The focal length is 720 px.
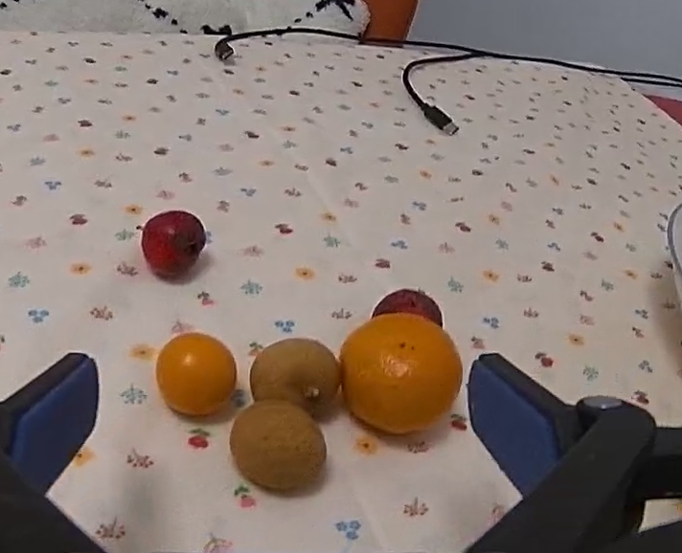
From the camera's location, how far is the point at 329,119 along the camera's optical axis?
16.37 inches

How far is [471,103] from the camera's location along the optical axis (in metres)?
0.495

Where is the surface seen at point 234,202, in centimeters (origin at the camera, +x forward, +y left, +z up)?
(32.0, 4.8, 3.3)

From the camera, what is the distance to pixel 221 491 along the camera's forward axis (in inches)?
7.81

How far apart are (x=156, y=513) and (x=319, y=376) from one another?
6.4cm

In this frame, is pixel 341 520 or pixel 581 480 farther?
pixel 341 520

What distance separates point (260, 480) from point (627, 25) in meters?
1.238

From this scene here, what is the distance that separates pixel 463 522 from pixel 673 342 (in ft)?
0.535

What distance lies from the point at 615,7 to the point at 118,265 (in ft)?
3.993

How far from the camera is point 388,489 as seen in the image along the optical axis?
8.40 inches

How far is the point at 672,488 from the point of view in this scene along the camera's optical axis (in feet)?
0.314

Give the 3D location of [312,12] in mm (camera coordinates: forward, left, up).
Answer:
(784, 31, 304)

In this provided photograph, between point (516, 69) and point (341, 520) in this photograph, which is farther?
point (516, 69)

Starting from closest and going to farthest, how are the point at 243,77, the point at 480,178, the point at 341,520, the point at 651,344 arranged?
1. the point at 341,520
2. the point at 651,344
3. the point at 480,178
4. the point at 243,77

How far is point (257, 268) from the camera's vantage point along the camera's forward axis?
286 mm

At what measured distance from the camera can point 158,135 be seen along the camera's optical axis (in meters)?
0.353

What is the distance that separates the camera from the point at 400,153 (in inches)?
15.80

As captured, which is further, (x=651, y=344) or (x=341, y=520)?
(x=651, y=344)

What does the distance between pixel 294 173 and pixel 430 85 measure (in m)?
0.197

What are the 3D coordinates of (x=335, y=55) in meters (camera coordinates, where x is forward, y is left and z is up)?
(0.512, 0.003, 0.163)

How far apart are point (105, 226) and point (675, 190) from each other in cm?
37.8

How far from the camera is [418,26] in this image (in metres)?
1.776

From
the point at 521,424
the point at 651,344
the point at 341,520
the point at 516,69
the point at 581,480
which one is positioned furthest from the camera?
the point at 516,69
